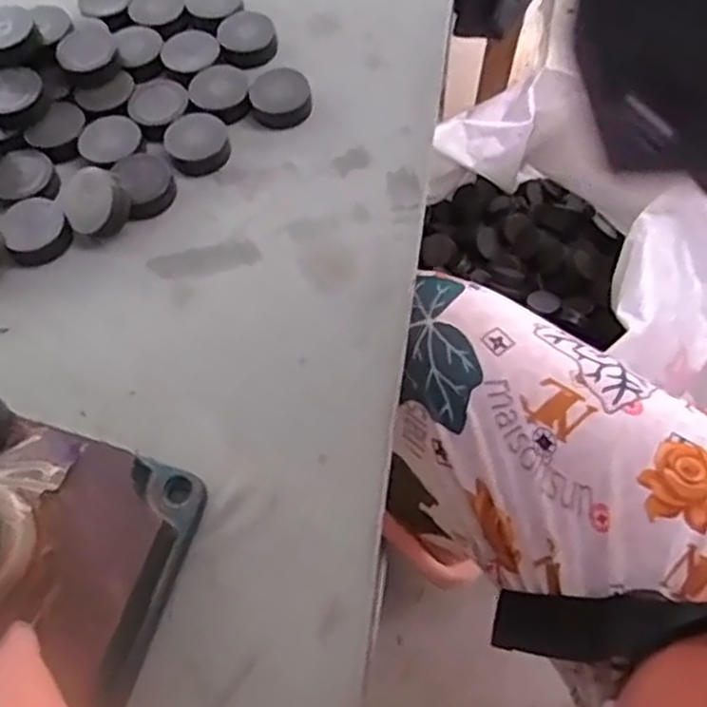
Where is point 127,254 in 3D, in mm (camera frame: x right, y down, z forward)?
(-115, -51, 385)

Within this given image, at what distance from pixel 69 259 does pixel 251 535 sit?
0.571 ft

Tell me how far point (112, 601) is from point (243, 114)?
26.0cm

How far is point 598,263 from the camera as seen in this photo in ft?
1.285

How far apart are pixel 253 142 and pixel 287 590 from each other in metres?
0.237

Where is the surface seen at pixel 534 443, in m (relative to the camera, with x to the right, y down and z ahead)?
(0.098, 0.049, 0.410)

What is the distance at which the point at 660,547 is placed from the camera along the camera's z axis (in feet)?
1.241

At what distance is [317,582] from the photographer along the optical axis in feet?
0.987

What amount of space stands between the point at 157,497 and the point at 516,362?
0.206 metres

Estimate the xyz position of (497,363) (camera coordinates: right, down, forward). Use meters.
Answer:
(0.079, 0.006, 0.416)

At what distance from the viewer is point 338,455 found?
0.330 m

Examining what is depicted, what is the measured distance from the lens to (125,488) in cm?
29.1

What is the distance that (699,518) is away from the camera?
376 millimetres

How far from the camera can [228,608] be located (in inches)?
11.73

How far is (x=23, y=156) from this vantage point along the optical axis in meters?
0.400

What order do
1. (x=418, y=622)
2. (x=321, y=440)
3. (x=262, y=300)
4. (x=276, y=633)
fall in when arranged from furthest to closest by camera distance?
(x=418, y=622), (x=262, y=300), (x=321, y=440), (x=276, y=633)

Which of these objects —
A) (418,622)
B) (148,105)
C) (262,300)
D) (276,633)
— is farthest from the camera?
(418,622)

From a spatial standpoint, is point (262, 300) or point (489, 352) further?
point (489, 352)

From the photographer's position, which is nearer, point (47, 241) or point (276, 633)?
point (276, 633)

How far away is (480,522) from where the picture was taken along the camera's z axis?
43.1cm

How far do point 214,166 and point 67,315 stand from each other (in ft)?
0.358

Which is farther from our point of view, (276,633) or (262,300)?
(262,300)

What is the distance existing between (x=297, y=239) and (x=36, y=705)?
0.241m
